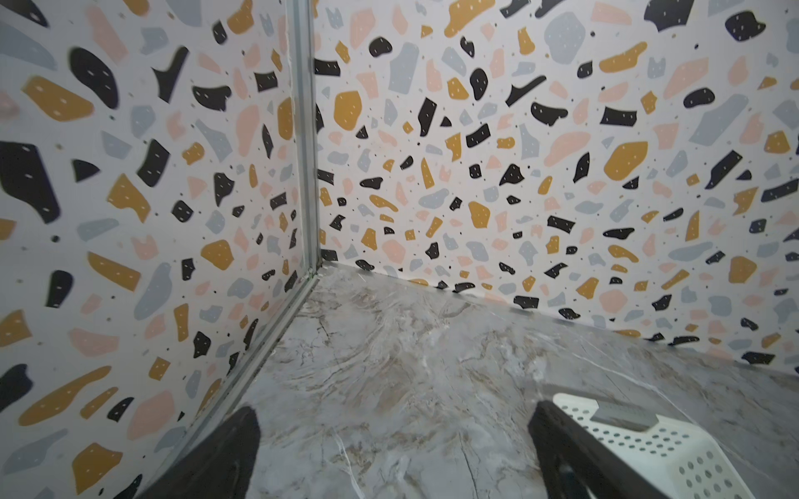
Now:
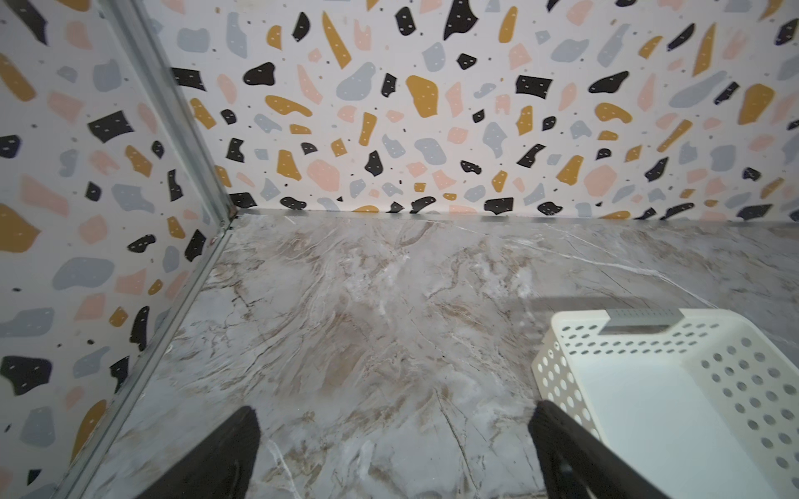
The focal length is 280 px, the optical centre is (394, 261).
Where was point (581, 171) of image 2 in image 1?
[597, 290]
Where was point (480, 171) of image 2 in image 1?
[513, 272]
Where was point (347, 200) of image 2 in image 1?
[406, 272]
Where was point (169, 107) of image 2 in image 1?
[308, 190]
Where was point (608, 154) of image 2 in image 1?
[620, 281]
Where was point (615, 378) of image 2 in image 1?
hidden
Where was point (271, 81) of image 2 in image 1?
[377, 187]
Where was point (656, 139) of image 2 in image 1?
[660, 279]
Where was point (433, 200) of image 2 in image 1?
[473, 286]
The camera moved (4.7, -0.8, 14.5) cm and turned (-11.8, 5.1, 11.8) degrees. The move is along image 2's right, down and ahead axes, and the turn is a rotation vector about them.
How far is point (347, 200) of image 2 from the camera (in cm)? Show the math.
Same point in image 1: (406, 272)
Lens distortion: small
Without the rotation = (406, 272) rotated by (11.8, -5.1, -11.8) degrees = (377, 214)
Parallax in x = 377 − 347 = 30 px
Pixels from centre = 377 − 394 = -17 px
Depth = (focal length × move right − pixels from centre × move ahead) / parallax = (280 × 4.7 − (-17) × 14.5) / 30 = (1316 − (-246.5)) / 30 = 1562.5 / 30 = 52.1 cm
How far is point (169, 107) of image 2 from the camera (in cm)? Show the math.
Same point in image 1: (308, 190)
Lens distortion: small, but non-square pixels can throw off triangulation
Estimated depth ≈ 39.0 cm
